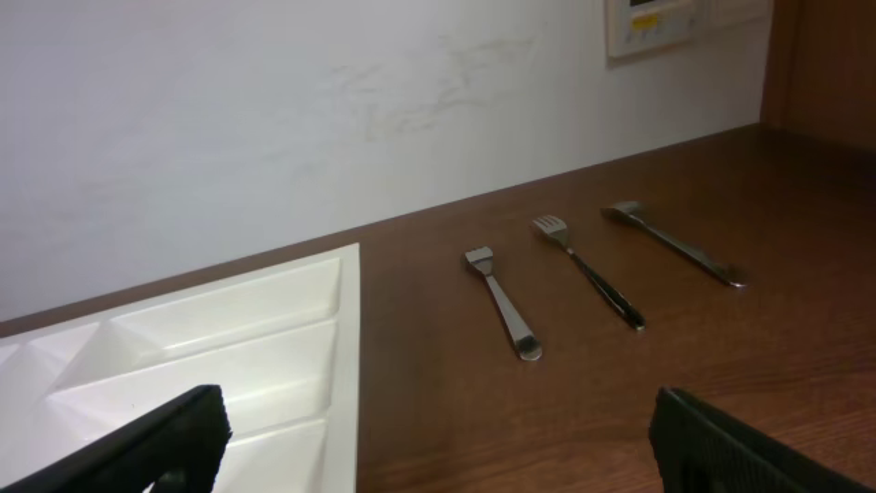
Q1. How far must the arm move sideways so the gripper is aligned with the metal utensil at <622, 211>, in cm? Answer in JSON. Count right as positive.
A1. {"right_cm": 20.2}

Q2. How far does the fork at <549, 223> sit to either side of the jaws, in cm? Answer in JSON. Use signs: + is right.
A2. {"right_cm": 12.8}

